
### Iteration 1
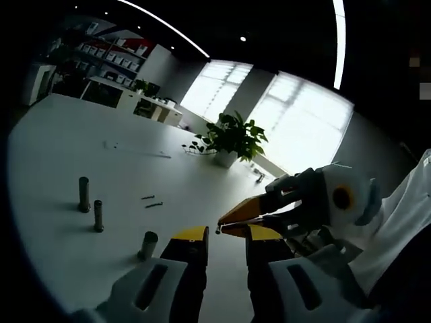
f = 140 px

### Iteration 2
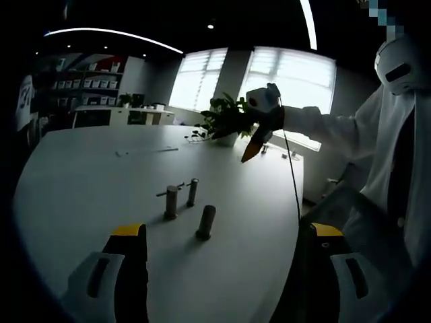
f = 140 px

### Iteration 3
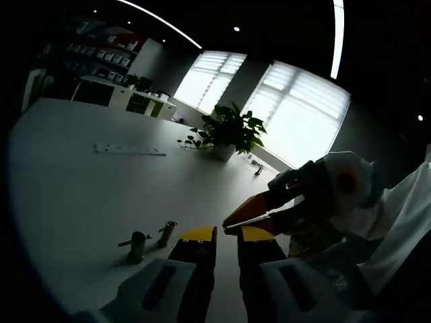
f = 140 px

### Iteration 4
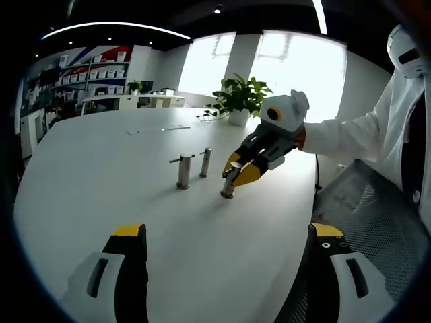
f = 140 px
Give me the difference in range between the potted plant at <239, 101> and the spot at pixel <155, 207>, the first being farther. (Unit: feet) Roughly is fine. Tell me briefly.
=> Just about 2 ft.
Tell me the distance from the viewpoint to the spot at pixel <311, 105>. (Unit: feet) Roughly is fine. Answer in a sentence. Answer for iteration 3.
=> That's 7 ft.
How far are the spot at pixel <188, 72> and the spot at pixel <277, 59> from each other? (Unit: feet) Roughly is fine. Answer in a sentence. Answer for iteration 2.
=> I get 8 ft.
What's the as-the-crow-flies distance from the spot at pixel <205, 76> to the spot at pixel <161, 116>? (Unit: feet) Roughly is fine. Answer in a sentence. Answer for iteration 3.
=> I'd say 5 ft.
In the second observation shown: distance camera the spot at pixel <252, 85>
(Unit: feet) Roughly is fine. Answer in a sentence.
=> The depth is 8 ft.
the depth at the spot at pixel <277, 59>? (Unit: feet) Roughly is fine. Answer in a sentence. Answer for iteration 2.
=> The depth is 7 ft.
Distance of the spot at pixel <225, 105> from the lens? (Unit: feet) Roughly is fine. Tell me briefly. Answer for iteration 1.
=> About 10 ft from the camera.
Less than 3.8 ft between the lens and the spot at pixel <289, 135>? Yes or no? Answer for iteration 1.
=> no
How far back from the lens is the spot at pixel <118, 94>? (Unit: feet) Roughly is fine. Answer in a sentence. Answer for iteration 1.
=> Its depth is about 7 ft.
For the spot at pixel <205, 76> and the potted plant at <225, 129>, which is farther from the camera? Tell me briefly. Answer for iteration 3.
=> Probably the spot at pixel <205, 76>.
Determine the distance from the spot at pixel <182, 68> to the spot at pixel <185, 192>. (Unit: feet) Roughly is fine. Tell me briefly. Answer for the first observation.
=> Best guess: 19 ft.
